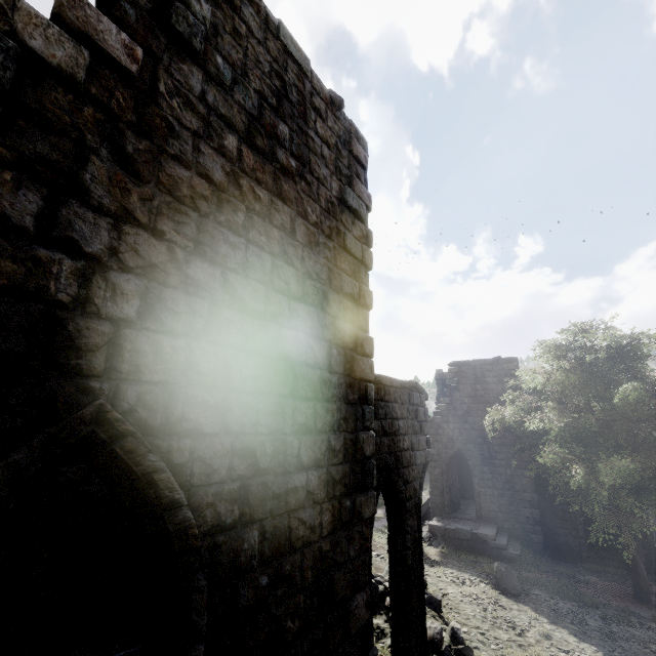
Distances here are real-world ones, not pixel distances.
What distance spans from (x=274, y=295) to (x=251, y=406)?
1317mm

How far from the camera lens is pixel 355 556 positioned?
4527 mm

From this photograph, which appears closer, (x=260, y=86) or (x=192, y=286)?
(x=192, y=286)

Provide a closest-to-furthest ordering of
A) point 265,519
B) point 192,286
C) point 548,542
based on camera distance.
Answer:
point 192,286 → point 265,519 → point 548,542

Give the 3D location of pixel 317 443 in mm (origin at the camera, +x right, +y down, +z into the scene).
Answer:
(-138, 1476, 4199)

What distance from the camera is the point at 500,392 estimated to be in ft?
68.2

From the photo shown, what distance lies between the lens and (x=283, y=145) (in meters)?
4.50

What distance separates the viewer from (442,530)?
60.9 ft

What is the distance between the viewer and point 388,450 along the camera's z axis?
820 cm

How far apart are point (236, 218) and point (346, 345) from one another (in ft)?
8.16

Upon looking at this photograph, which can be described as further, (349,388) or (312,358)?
(349,388)

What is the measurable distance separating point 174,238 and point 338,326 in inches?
106

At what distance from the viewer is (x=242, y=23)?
415 centimetres

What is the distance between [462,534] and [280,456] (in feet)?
63.0

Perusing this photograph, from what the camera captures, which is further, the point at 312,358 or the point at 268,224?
the point at 312,358

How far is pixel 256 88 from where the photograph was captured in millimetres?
4199

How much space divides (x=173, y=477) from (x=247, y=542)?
109cm

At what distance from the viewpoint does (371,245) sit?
6.24 metres

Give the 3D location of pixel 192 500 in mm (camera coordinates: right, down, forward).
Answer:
(-1141, 1451, 2756)

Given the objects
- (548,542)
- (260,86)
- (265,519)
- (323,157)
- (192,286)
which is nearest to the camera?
(192,286)

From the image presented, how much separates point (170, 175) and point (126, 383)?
6.24 feet

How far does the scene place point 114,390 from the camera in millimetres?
2396

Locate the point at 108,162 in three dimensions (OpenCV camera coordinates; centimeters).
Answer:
(-173, -130, 258)
